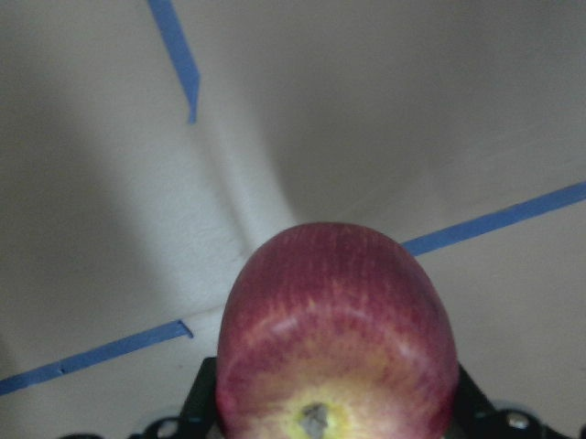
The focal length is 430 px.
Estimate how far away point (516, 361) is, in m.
0.243
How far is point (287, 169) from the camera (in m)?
0.206
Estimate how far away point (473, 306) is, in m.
0.231
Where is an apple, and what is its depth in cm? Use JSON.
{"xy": [336, 349], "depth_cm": 11.1}
